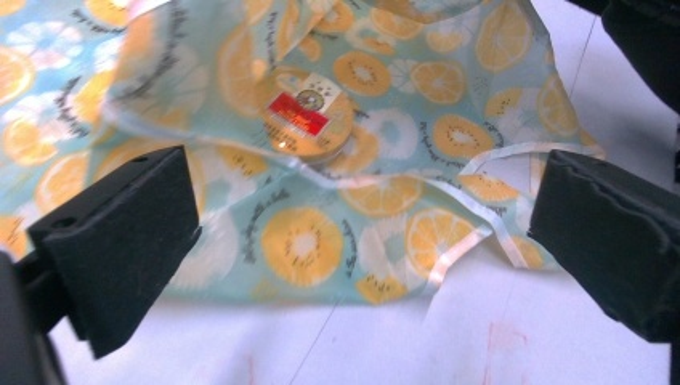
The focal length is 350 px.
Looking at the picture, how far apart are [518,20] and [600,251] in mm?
241

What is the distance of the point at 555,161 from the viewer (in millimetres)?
78

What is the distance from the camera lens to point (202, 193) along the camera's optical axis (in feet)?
0.592

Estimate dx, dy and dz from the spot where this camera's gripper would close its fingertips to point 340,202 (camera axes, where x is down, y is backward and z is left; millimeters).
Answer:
(11, -111, 4)

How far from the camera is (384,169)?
9.56 inches

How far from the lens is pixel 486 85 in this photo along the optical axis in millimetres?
279

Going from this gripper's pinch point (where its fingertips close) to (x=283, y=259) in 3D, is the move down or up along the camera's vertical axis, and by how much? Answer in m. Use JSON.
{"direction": "down", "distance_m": 0.041}

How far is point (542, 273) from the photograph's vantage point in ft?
0.761

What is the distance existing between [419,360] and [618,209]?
0.519ft

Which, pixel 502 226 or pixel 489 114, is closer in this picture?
pixel 502 226

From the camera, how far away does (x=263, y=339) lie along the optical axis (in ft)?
0.599

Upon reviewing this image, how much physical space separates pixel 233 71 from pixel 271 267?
0.327ft

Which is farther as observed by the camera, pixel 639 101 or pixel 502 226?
pixel 639 101

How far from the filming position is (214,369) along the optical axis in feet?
0.562

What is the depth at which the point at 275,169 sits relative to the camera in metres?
0.202

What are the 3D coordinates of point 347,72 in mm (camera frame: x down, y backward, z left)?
(-97, -282, -6)

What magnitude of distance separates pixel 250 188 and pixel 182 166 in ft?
0.386

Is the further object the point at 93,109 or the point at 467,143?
the point at 467,143

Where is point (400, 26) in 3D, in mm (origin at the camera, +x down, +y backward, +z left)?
(-153, -319, -55)

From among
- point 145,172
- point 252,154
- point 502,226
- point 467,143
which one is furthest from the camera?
point 467,143

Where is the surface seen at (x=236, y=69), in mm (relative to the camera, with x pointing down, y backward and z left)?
(-58, -163, 49)

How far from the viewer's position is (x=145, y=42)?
0.133m

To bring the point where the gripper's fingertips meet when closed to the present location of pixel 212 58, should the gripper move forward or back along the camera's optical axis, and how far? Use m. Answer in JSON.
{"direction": "forward", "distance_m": 0.044}

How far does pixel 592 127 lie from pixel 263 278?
316mm

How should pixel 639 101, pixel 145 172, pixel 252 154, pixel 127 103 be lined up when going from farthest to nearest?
pixel 639 101, pixel 252 154, pixel 127 103, pixel 145 172

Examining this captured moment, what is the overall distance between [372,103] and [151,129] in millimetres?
166

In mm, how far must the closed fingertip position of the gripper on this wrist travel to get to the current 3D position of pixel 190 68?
93
